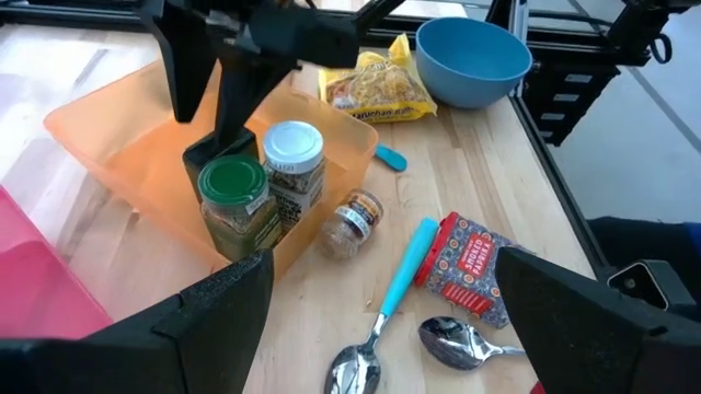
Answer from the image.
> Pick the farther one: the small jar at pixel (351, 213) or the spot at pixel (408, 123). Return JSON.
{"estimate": "spot at pixel (408, 123)"}
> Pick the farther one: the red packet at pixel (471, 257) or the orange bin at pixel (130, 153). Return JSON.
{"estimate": "orange bin"}
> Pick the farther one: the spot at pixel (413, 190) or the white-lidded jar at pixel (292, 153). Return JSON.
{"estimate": "spot at pixel (413, 190)"}
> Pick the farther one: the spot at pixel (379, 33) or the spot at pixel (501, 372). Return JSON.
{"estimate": "spot at pixel (379, 33)"}
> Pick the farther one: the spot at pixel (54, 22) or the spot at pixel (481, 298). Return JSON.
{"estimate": "spot at pixel (54, 22)"}
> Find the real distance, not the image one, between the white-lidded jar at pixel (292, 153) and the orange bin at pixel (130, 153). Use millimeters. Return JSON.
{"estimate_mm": 234}
